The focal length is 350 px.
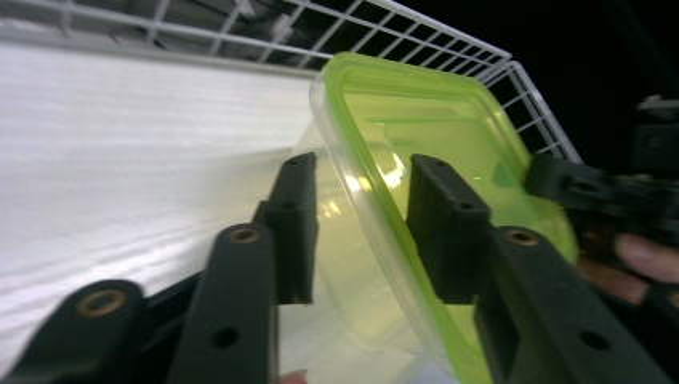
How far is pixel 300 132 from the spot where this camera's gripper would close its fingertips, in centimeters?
6.8

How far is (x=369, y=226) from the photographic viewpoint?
96 mm

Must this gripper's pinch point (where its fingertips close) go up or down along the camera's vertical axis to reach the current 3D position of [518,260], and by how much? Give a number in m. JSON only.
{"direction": "down", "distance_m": 0.018}

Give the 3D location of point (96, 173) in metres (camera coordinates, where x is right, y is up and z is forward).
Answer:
(-0.072, 0.006, 0.103)

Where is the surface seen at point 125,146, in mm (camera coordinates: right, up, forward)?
(-69, 15, 111)

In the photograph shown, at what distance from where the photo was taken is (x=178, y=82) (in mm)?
134

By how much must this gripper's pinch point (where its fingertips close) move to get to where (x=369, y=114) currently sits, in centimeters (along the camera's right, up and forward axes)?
(0.7, 2.6, 3.1)

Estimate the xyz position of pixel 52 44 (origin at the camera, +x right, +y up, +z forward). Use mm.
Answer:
(-92, 47, 110)

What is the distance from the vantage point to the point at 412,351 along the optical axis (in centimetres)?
15.0

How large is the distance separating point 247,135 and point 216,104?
1.7cm

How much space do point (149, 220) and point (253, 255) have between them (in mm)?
58

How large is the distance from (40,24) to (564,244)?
247mm

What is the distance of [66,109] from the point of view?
0.343 ft

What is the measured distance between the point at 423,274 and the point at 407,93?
0.100 meters

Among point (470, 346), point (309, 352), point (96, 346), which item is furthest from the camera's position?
point (309, 352)

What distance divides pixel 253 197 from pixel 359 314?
0.063 meters

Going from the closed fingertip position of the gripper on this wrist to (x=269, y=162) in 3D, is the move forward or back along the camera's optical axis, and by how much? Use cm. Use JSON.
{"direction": "forward", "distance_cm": 3.7}

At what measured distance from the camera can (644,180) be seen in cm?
21.3

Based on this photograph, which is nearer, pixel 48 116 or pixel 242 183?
pixel 48 116

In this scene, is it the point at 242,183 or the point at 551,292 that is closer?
the point at 551,292

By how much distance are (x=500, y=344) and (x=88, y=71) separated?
0.143 m

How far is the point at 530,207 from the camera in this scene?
0.189 meters

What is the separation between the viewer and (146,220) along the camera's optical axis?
0.106m

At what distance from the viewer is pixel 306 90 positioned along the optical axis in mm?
183

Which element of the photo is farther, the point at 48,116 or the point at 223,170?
the point at 223,170

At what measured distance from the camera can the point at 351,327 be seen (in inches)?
5.39

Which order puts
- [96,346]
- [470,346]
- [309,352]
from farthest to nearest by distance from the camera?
[309,352]
[470,346]
[96,346]
